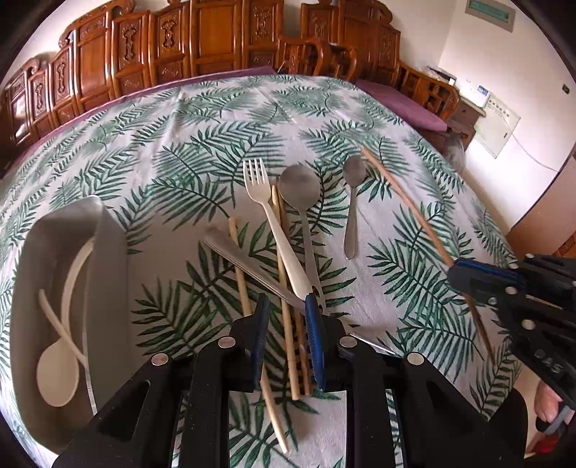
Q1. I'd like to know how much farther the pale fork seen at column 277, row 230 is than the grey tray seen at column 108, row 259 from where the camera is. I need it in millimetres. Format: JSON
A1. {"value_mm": 61}

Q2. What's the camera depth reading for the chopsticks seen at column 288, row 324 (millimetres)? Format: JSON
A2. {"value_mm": 151}

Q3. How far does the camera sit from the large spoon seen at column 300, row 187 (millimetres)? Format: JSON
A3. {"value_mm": 217}

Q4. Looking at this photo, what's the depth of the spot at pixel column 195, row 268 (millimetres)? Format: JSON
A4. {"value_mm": 170}

